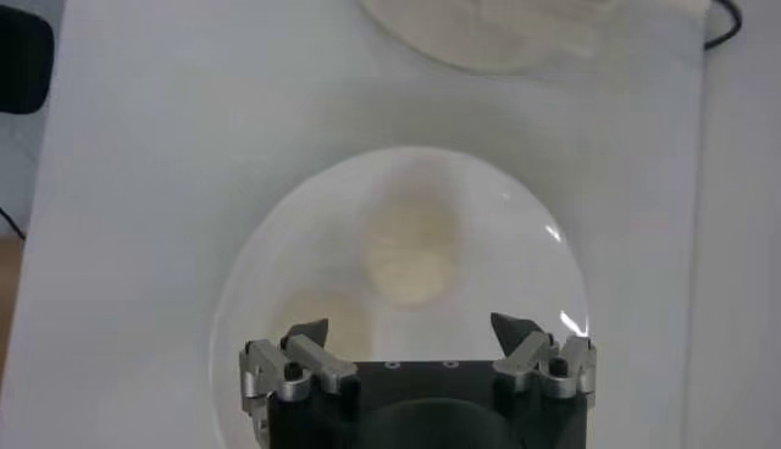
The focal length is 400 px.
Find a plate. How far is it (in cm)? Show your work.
Pixel: (332, 264)
Edges: (213, 333), (551, 217)
Span in pixels = √((551 - 213)² + (333 - 217)²) = 357 px
Real span ≈ 28.7 cm
Depth = focal length × real span / span in pixels = 400 × 28.7 / 357 = 32.2 cm
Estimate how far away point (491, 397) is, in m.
0.148
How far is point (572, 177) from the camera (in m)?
0.392
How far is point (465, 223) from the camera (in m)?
0.345
